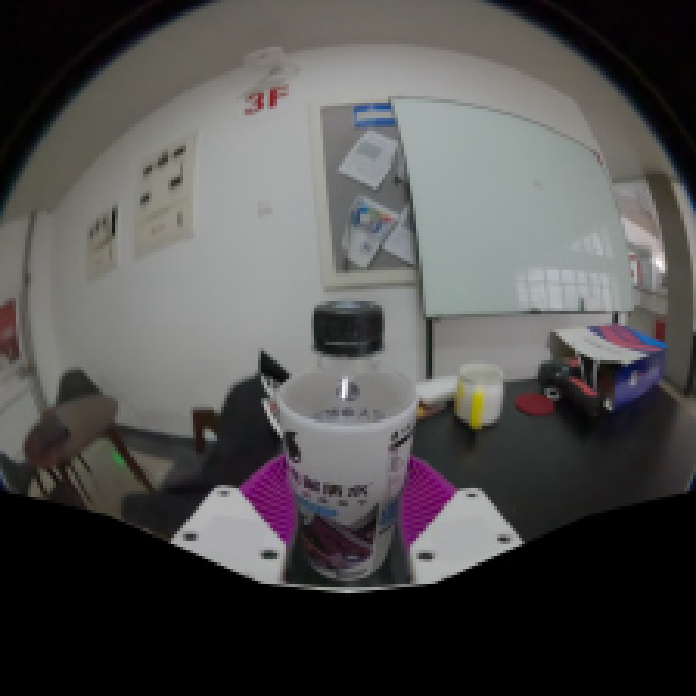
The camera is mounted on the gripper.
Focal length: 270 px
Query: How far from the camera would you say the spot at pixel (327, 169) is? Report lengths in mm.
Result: around 1084 mm
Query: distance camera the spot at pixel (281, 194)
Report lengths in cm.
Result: around 114.6 cm
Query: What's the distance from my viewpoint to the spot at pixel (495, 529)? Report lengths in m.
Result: around 0.068 m
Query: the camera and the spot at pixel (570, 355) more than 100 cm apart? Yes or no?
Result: no
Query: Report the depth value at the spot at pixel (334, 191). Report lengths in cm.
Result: around 111.4 cm
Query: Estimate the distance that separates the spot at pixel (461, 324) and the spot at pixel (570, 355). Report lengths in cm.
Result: around 72.1 cm
